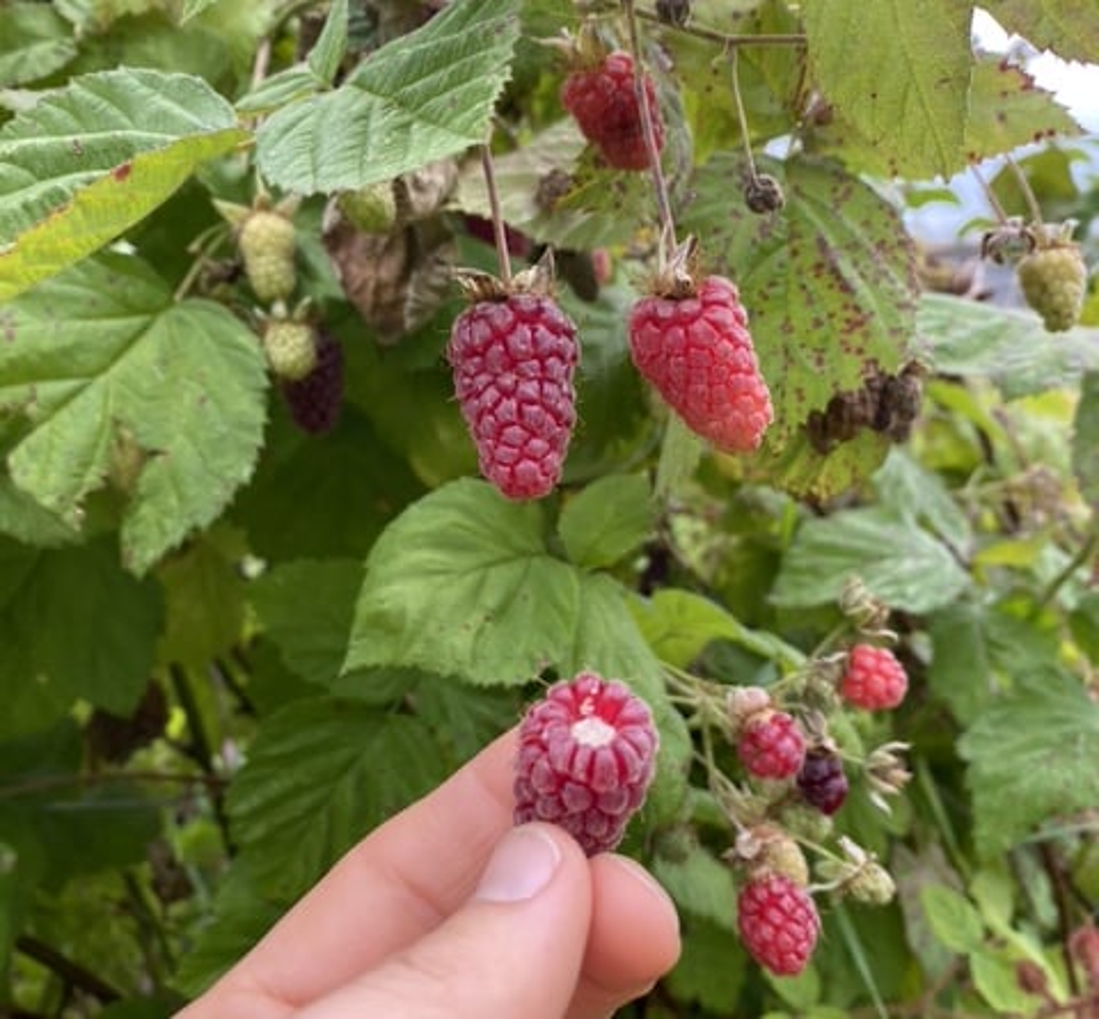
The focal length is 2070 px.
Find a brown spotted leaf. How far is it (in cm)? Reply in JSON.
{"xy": [811, 280], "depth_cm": 37.7}
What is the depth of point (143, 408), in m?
0.400
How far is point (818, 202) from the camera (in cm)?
38.6
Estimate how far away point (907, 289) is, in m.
0.379
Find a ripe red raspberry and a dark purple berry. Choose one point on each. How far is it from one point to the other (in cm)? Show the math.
Ripe red raspberry: at (516, 388), depth ≈ 30.8 cm
Dark purple berry: at (319, 388), depth ≈ 41.5 cm
Gap in the image plane ≈ 4.2 cm
Depth gap = 41.5 - 30.8 = 10.7 cm
Total distance = √(gap in the image plane² + depth gap²) = √(4.2² + 10.7²) = 11.5 cm
